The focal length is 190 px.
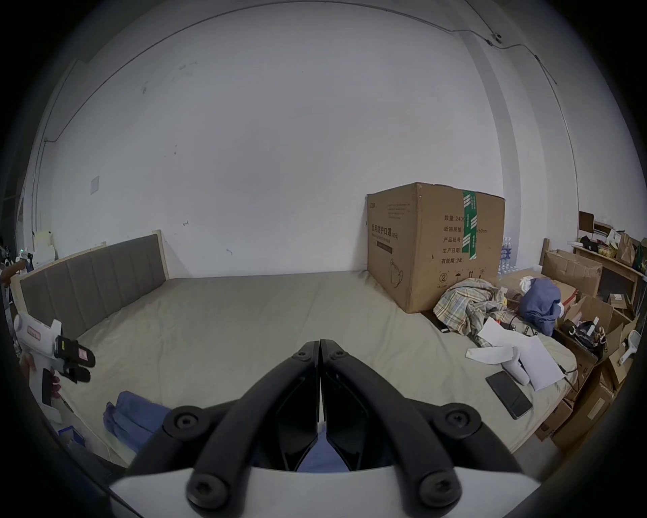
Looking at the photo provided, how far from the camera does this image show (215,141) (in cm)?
99.3

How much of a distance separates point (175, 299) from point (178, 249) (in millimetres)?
522

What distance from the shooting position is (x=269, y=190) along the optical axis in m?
1.112

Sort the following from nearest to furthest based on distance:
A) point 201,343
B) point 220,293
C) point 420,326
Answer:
point 201,343 < point 420,326 < point 220,293

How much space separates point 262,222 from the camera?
1.158 metres

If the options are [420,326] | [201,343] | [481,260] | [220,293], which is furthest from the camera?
[220,293]

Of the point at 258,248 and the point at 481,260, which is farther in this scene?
the point at 258,248

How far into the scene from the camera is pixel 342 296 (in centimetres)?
86.6

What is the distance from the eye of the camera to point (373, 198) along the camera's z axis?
3.462ft

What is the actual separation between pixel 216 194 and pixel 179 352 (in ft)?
3.265

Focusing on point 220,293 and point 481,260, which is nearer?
point 481,260

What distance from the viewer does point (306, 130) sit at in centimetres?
102.2

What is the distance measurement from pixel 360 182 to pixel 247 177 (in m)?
0.712

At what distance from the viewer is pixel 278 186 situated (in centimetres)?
111.1

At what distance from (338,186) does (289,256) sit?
1.758ft

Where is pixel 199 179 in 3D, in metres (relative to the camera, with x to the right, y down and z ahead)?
(-0.837, -0.540, 1.051)

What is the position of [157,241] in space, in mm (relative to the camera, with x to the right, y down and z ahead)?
(-1218, -133, 1059)

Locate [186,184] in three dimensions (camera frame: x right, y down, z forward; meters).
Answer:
(-0.956, -0.525, 1.047)

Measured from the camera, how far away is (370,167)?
110.8cm

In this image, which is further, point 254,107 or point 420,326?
point 254,107

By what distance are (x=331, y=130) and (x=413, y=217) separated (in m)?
0.818

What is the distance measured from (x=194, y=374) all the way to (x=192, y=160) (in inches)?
51.32

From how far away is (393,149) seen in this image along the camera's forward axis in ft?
3.531
